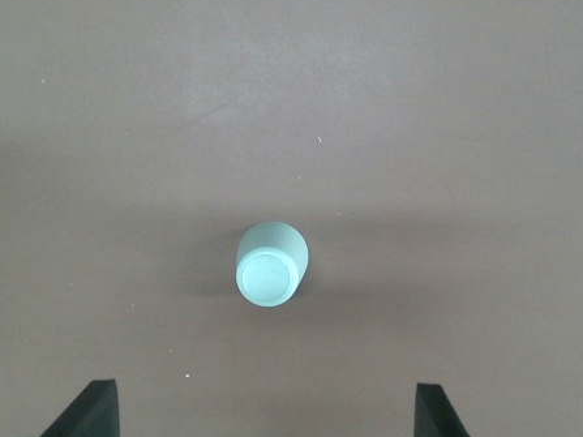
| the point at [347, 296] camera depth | 54.8 cm |
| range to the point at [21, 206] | 54.1 cm |
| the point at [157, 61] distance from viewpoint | 51.0 cm |
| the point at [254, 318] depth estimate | 55.6 cm |
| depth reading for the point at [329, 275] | 54.5 cm |
